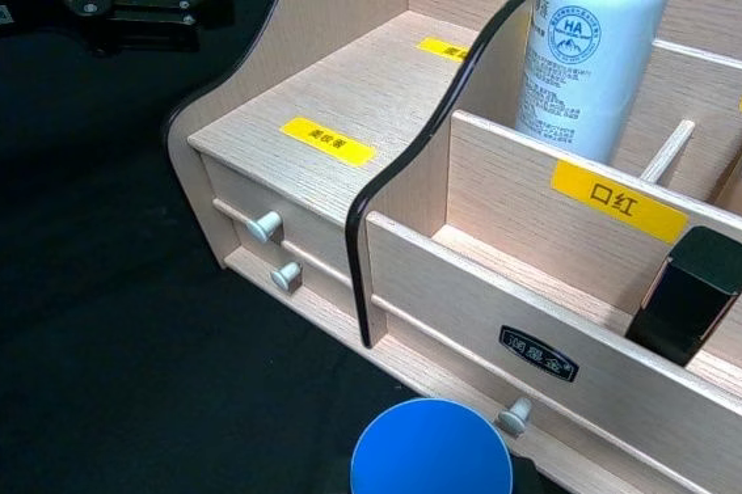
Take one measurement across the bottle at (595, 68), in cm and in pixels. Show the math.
Actual span ≈ 4.3 cm
Endpoints: (527, 48), (639, 82)
Span in the image = √((639 − 527)² + (82 − 48)²) = 117 px
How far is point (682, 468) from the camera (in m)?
0.17
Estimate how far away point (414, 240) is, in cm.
18.7
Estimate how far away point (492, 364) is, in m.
0.21
